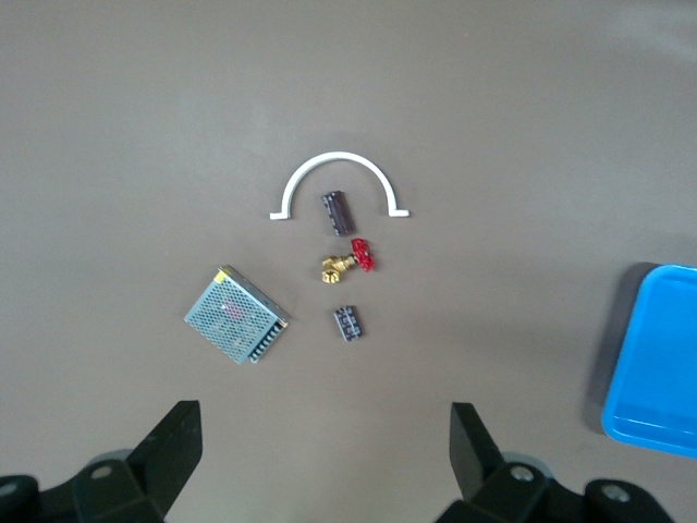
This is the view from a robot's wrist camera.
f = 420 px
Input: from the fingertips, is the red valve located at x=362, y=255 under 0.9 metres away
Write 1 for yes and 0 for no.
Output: 1
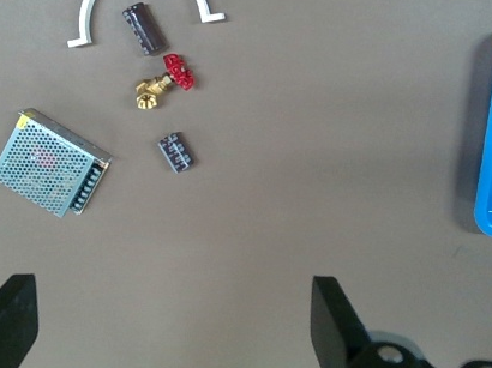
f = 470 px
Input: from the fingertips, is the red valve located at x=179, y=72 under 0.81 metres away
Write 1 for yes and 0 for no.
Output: 1
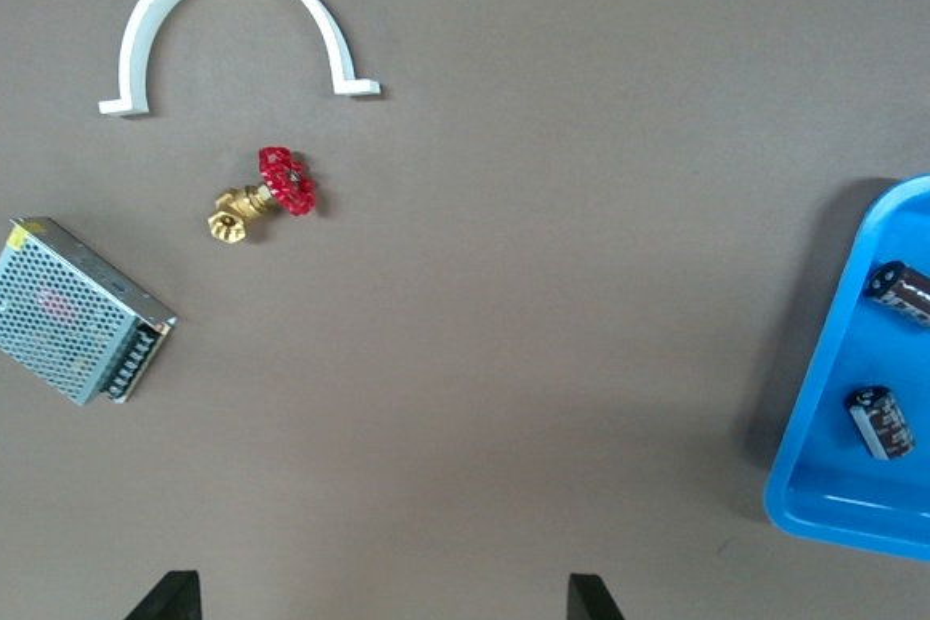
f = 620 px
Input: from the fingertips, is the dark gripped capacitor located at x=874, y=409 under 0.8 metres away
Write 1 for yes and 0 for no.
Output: 1
